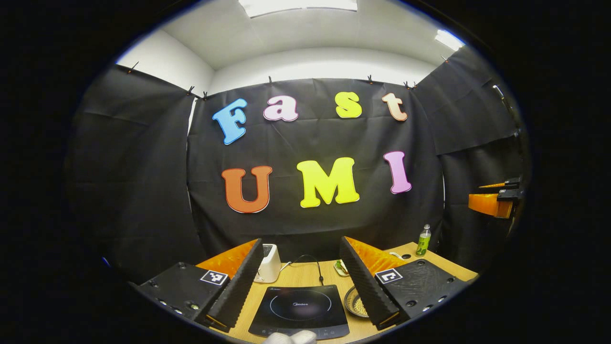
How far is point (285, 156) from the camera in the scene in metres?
0.894

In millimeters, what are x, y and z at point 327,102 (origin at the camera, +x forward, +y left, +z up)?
(927, -164, 555)

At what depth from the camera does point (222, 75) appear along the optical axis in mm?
1259

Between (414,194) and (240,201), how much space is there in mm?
1121

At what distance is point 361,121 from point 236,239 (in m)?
1.186

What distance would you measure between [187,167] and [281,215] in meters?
0.743

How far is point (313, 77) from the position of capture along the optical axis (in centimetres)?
105.5

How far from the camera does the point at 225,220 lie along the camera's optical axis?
2.651 feet

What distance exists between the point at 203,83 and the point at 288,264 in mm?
2133

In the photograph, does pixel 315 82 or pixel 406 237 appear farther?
pixel 315 82

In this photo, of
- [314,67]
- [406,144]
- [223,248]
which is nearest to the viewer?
[223,248]

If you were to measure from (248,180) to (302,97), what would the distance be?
2.359 ft

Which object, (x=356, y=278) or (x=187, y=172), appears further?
(x=187, y=172)

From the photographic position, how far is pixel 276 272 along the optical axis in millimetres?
564

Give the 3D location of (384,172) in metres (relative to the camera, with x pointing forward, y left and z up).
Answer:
(0.851, -0.501, 0.017)

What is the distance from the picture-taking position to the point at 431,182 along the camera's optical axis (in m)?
0.821

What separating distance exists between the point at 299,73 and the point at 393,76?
3.120 feet

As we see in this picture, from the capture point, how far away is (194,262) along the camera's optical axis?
2.050ft

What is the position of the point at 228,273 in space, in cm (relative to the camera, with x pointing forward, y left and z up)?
(7.4, 5.1, -7.7)

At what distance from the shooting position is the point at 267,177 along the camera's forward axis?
87.3 centimetres

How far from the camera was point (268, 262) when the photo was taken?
520 millimetres

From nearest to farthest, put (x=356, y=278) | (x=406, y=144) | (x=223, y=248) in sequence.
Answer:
(x=356, y=278)
(x=223, y=248)
(x=406, y=144)
